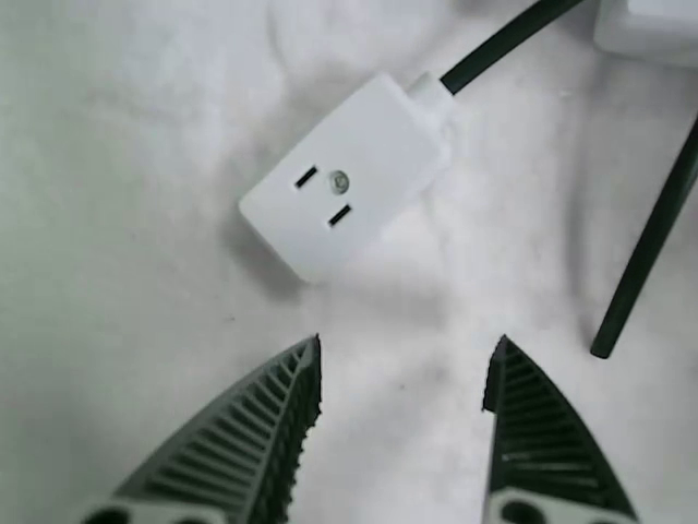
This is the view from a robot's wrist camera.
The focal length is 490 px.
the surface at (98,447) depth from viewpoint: 141 mm
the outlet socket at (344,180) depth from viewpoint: 103 mm
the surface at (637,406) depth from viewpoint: 126 mm
